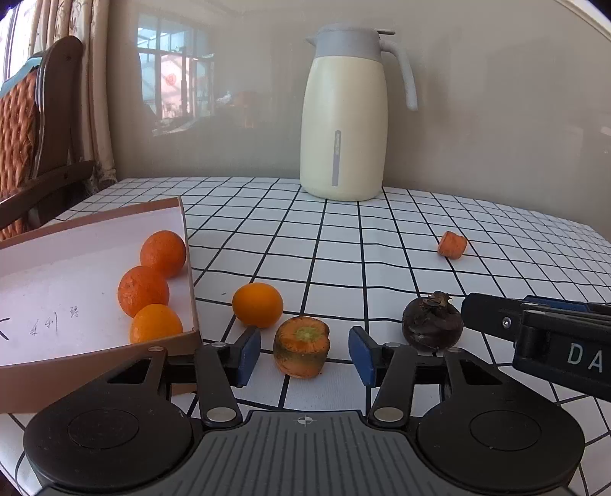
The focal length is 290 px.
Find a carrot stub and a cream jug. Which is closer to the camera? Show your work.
Carrot stub: at (301, 351), depth ≈ 13.9 cm
Cream jug: at (343, 114), depth ≈ 34.4 cm
Compare the depths: 13.9 < 34.4
Closer to the camera: carrot stub
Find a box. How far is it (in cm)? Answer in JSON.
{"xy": [95, 217], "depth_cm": 24.6}
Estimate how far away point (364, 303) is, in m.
0.215
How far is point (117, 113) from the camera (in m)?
0.501
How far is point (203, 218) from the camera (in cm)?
34.7
